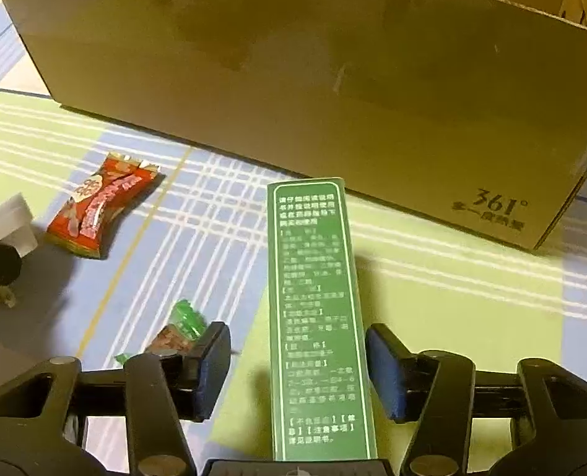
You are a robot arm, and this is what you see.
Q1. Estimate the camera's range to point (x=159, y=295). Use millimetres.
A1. 222 mm

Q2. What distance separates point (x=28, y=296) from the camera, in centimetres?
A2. 22.4 cm

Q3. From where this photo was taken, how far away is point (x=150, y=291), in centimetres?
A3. 22.3 cm

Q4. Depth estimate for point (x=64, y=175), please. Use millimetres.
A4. 270 mm

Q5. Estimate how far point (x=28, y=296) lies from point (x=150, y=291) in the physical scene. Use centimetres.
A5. 7.5 cm

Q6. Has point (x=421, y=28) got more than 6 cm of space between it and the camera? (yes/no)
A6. yes

